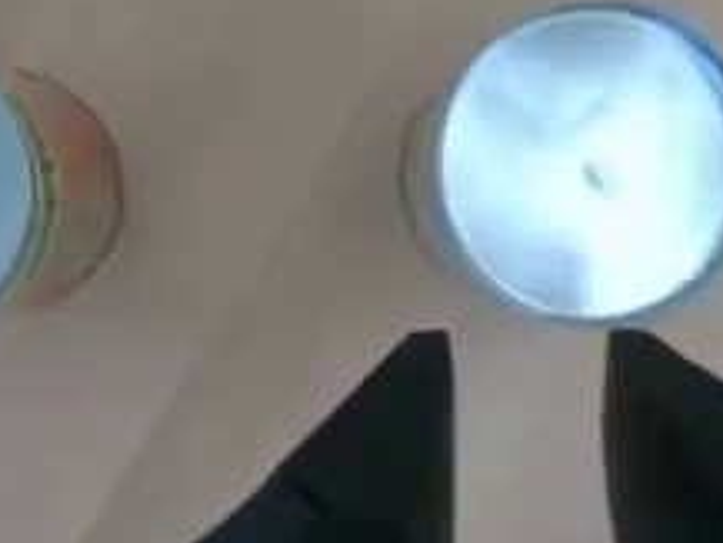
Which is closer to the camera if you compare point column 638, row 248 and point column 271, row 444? point column 638, row 248
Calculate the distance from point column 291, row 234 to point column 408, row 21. 70 mm
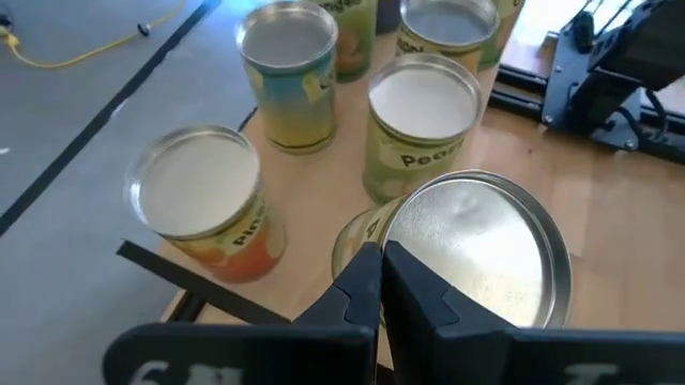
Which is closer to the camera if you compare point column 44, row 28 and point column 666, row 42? point column 666, row 42
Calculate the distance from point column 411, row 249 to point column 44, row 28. 2579 mm
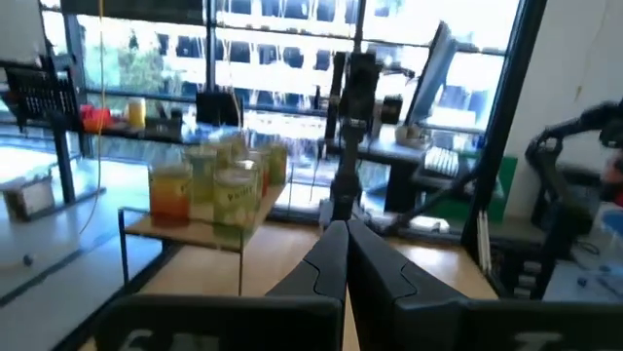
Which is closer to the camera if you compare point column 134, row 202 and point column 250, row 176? point column 250, row 176
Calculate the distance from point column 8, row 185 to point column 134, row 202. 879 mm
